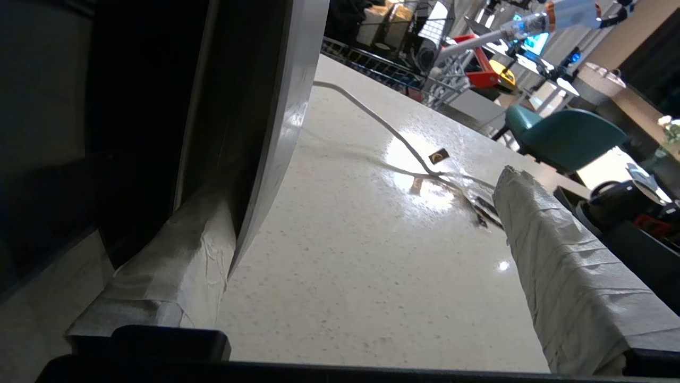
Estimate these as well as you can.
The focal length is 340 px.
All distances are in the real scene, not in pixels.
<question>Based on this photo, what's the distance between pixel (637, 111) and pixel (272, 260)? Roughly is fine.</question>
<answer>422 centimeters</answer>
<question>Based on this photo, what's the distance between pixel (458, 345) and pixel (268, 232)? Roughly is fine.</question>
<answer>21 centimeters</answer>
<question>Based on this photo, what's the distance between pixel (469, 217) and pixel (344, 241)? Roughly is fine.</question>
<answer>22 centimeters</answer>
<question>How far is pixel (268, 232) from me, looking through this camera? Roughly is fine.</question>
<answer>33 centimeters</answer>
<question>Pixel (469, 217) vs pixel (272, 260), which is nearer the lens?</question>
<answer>pixel (272, 260)</answer>
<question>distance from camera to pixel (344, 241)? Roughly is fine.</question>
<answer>36 centimeters</answer>
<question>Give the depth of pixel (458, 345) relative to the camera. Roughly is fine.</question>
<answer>32 centimeters</answer>
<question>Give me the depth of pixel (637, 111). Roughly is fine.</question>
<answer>323 centimeters</answer>
